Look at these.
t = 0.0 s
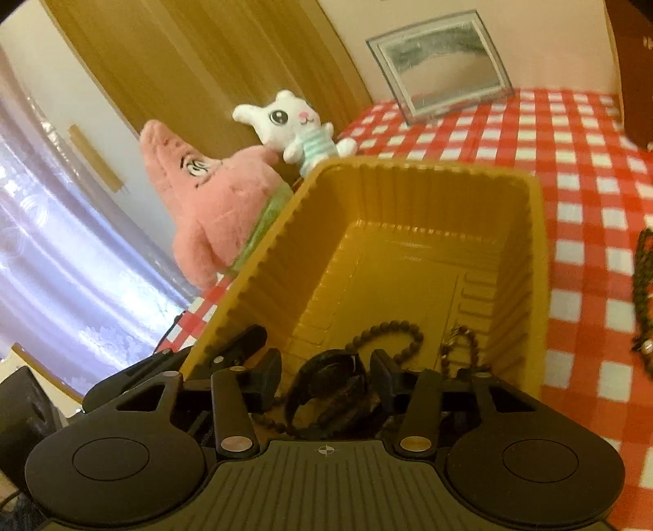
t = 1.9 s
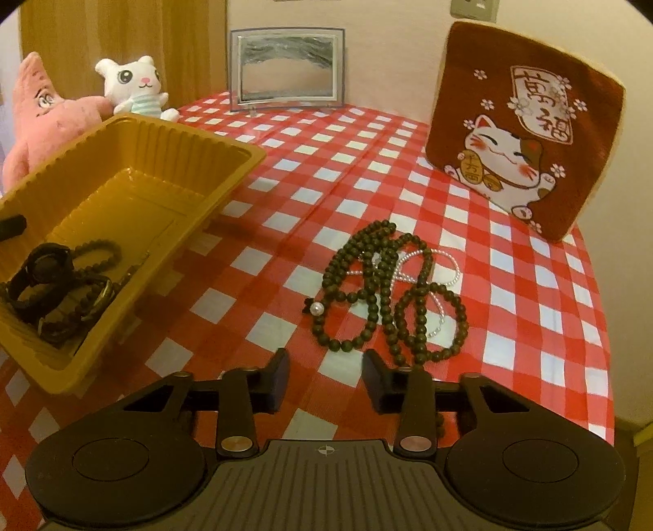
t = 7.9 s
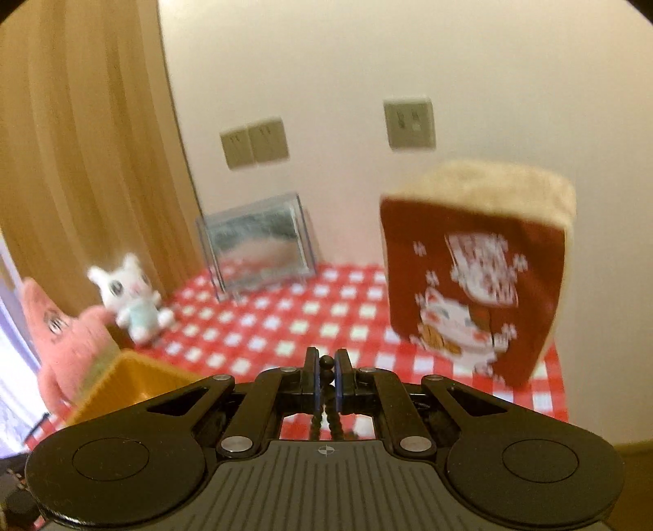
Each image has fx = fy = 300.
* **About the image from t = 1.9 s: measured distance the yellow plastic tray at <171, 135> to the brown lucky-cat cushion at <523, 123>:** 0.39 meters
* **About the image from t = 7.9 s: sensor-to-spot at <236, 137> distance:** 0.60 meters
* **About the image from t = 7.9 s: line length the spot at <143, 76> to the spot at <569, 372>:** 1.26 meters
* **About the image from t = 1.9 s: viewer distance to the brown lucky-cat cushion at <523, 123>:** 0.26 meters
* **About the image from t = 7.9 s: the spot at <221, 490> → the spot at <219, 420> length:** 0.03 meters
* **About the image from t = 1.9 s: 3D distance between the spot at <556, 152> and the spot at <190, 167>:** 0.40 meters
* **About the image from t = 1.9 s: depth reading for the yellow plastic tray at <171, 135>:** 0.27 meters
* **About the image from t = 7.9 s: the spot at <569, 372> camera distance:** 0.56 meters
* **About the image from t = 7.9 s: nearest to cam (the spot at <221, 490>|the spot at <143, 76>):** The spot at <221, 490>
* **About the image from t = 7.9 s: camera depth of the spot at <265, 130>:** 0.57 meters
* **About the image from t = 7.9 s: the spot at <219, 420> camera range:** 0.07 meters
